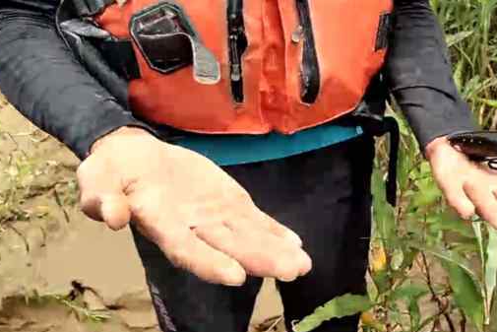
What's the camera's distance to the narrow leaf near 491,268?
Roughly 1.7 m from the viewpoint.

